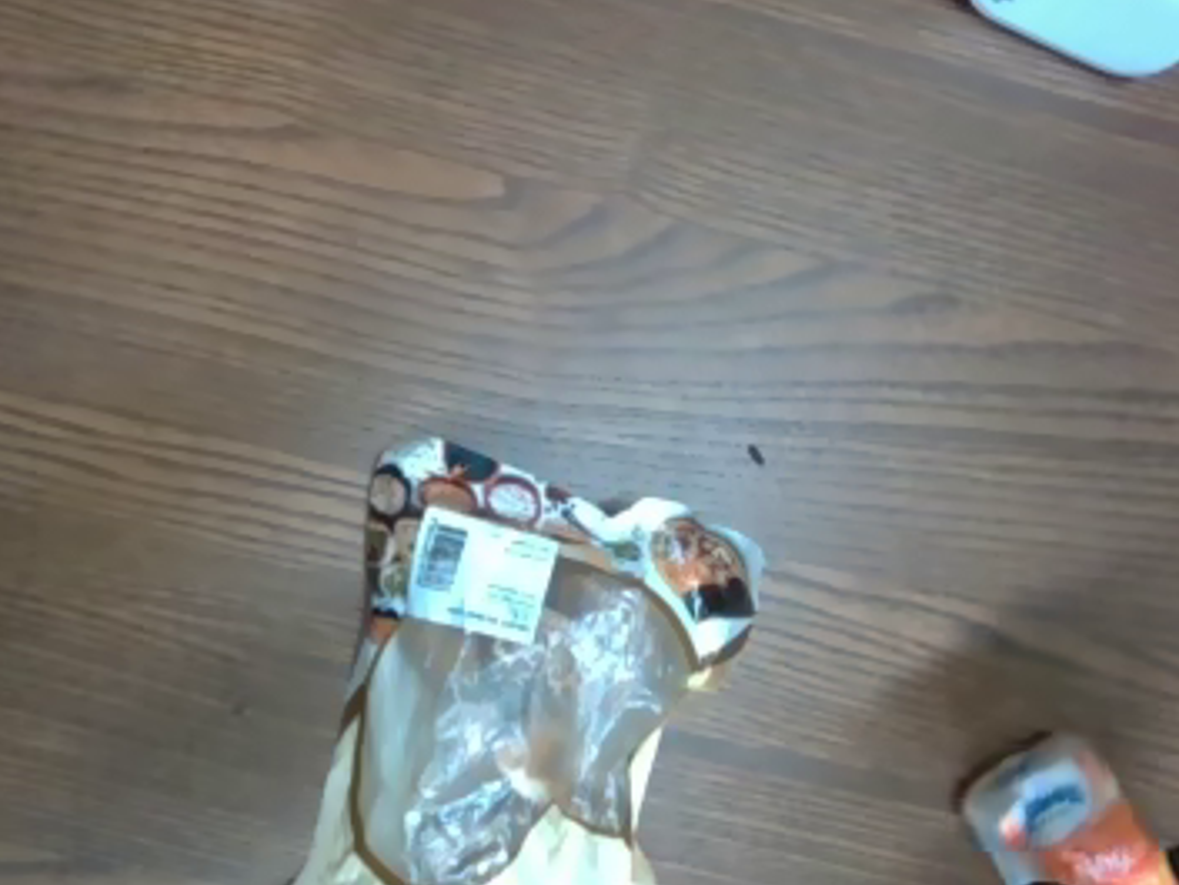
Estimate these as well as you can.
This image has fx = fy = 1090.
Prompt: Before the grasp: does the barcode label at (472,569) fit within a 0.12 m grip aperture?
Response: yep

Prompt: At what distance from the camera does the barcode label at (472,569) appear? No need to be exact. Use a full sentence.
Response: The camera is separated from the barcode label at (472,569) by 0.38 m.

Prompt: Looking at this photo, what's the depth of the tan bread bag at (499,776)? No need to be exact. Use a full sentence.
Response: The estimated depth of the tan bread bag at (499,776) from the camera is 0.37 m.

